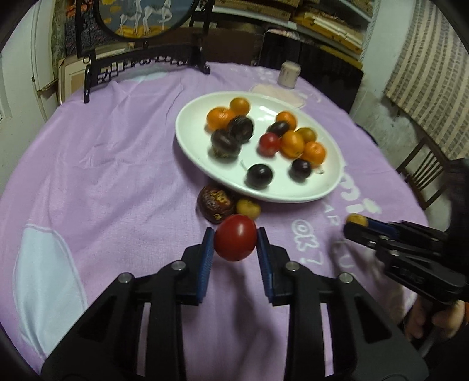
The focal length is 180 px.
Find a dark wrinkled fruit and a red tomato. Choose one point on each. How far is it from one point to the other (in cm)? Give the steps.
Dark wrinkled fruit: at (241, 126), depth ≈ 23.7 cm
Red tomato: at (236, 234), depth ≈ 11.0 cm
Difference in the image plane ≈ 11.2 cm
Depth difference = 23.7 - 11.0 = 12.7 cm
Distance = √(difference in the image plane² + depth difference²) = √(11.2² + 12.7²) = 16.9 cm
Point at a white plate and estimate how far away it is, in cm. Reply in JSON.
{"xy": [193, 138], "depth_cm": 23.7}
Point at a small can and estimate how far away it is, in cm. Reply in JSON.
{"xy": [290, 70], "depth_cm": 48.3}
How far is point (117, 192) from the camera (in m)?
0.175
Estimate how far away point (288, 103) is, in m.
0.416
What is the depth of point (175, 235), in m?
0.161
